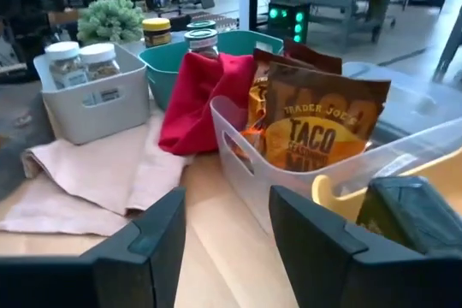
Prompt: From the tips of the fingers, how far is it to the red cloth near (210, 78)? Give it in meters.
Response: 0.244 m

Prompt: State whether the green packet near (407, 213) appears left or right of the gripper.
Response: Right

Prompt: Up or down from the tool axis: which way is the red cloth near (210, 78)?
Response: Up

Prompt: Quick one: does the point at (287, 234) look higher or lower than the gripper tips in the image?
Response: Lower

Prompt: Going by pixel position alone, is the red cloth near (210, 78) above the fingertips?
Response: Yes

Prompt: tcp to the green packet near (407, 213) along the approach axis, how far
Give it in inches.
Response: 0.9 in

